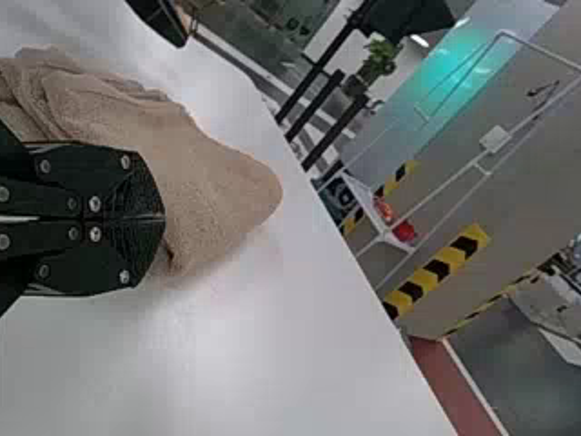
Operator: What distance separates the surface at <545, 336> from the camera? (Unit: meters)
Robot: 5.589 m.
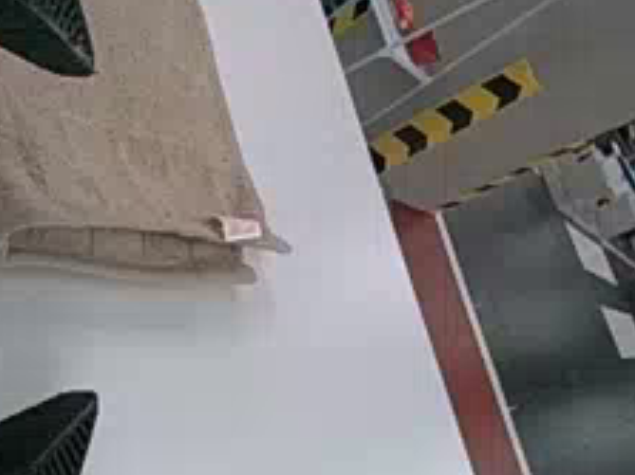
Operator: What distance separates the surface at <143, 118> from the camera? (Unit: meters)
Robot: 0.307 m.
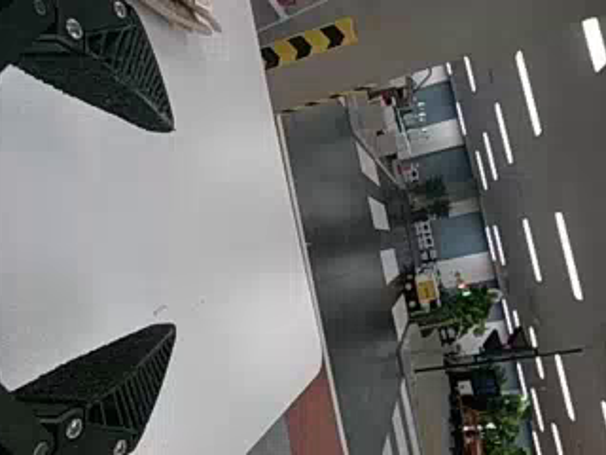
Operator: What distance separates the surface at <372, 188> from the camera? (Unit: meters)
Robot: 7.667 m.
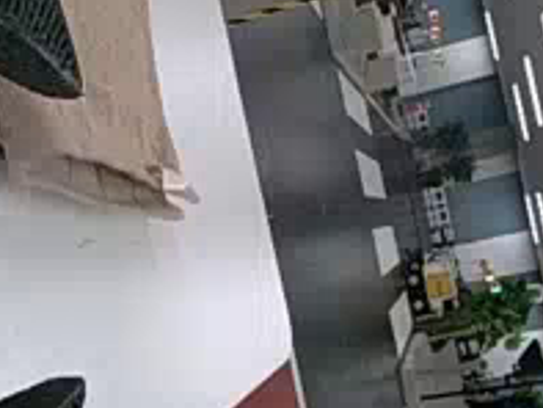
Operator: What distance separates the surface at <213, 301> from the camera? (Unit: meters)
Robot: 0.484 m.
